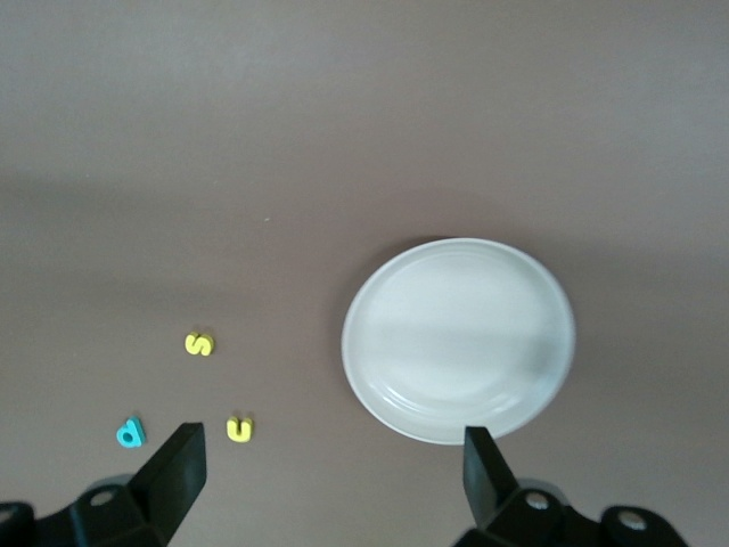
[INFO] more remote of point (384,150) and point (124,431): point (124,431)
[INFO] distance from camera to point (161,19): 13 in
[INFO] point (216,372) depth (from camera): 17 in
[INFO] distance between point (124,431) and point (611,332): 19 in
[INFO] point (611,332) distance to camera: 16 in
[INFO] point (38,499) or point (23,125) farther away: point (38,499)
